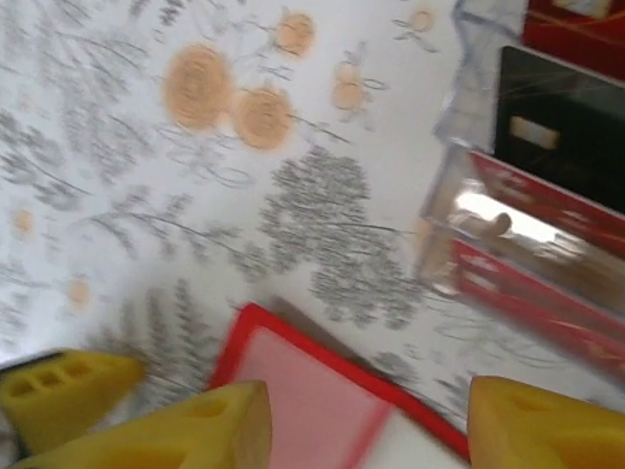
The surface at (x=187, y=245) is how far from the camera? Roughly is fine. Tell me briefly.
273 millimeters or so.
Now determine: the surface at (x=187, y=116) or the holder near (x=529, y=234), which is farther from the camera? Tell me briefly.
The surface at (x=187, y=116).
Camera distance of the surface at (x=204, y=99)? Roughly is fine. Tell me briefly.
Depth: 264 millimeters.
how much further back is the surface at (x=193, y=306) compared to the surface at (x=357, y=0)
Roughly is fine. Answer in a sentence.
The surface at (x=193, y=306) is farther by 51 millimeters.
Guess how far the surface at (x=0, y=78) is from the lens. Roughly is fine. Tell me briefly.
333 millimeters.
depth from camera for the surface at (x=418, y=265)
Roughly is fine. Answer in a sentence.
It's 219 millimeters away.
